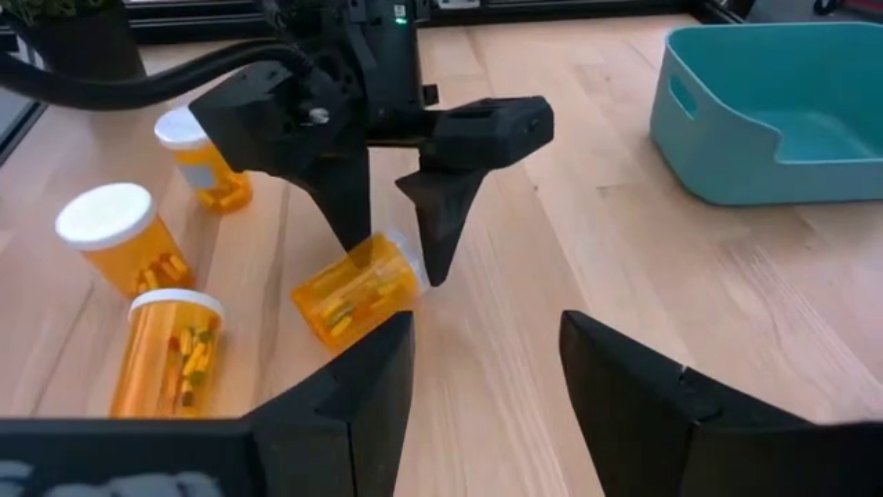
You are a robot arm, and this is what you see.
**Which of left or right would make the claim 'the orange medicine bottle @ [175, 316] isn't on the gripper's ___' a lie, judging by the camera view?**
left

**Hooking the orange medicine bottle @ [175, 316] and towing it rightward across the picture would take it which way, toward the centre or away from the centre?**
toward the centre

